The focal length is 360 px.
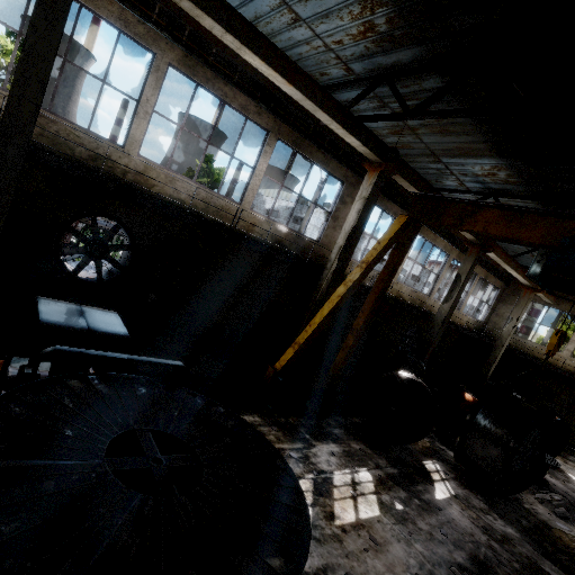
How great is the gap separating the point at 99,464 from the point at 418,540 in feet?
23.9

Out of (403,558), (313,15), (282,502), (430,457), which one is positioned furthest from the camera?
(430,457)

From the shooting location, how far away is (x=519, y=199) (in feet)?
49.9

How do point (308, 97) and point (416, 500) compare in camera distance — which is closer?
point (416, 500)

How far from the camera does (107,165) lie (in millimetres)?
9660

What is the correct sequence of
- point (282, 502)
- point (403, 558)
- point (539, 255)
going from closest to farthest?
point (282, 502) < point (403, 558) < point (539, 255)

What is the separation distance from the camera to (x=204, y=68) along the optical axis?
34.1 ft

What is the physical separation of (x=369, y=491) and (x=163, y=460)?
23.4ft

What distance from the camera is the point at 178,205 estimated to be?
11.2 m

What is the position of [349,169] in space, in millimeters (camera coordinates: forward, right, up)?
(14778, 2403, 4697)

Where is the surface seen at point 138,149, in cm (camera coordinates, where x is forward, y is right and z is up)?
(1007, -425, 392)

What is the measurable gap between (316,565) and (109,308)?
756 centimetres

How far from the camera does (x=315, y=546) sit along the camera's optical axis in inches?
222

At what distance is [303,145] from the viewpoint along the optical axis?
1322 cm

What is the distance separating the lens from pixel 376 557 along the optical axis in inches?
237

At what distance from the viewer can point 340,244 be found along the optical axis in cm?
1193

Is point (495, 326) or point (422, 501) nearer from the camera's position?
point (422, 501)

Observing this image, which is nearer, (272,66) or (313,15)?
(272,66)

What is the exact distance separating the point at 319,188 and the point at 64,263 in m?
13.8

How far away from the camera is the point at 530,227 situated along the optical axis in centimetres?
858

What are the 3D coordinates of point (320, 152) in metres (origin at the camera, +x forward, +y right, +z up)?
(13.75, 1.16, 5.02)

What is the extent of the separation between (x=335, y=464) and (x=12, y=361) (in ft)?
22.7

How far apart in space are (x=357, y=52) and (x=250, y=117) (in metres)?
3.66
